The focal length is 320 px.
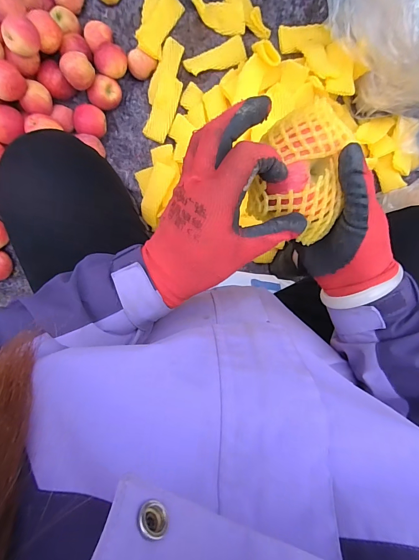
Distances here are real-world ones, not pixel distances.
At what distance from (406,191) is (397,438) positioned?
2.413 ft

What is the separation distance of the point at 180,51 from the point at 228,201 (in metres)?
0.777

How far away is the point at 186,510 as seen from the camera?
0.347 feet

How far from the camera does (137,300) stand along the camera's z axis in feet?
0.905

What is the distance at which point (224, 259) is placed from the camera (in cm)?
26.9

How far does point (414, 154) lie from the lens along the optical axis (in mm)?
872

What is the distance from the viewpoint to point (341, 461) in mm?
163

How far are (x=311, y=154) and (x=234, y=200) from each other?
0.081m

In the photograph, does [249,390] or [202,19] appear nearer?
[249,390]

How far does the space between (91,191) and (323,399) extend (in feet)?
1.386

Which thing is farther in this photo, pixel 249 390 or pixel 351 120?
pixel 351 120

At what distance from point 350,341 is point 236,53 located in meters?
0.827

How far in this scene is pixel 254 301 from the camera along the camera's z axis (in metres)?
0.373

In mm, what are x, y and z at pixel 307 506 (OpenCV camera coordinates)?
(49, 114, 156)

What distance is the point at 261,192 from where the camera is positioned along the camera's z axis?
11.56 inches

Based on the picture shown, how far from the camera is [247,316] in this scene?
333mm

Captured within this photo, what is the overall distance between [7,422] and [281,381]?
138 mm

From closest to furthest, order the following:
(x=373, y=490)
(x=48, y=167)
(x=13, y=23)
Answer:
(x=373, y=490)
(x=48, y=167)
(x=13, y=23)

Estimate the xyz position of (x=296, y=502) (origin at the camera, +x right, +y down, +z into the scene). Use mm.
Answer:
(44, 112, 157)

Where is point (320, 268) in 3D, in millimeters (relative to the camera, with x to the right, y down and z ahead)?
(115, -11, 333)

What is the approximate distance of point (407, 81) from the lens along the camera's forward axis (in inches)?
28.21

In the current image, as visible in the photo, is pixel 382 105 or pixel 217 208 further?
pixel 382 105

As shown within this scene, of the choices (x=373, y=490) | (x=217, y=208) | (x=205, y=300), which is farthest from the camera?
(x=205, y=300)
